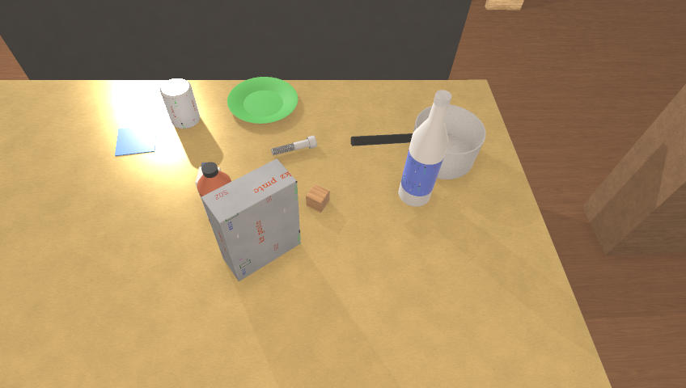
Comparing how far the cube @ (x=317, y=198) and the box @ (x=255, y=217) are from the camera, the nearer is the box.
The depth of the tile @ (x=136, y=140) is 1092mm.
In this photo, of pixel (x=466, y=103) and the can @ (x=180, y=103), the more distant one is pixel (x=466, y=103).
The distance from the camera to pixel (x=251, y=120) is 1137mm.
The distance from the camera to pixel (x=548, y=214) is 2058mm.
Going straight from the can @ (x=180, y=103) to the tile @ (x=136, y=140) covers 156mm.
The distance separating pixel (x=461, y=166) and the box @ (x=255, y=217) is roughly 526mm.
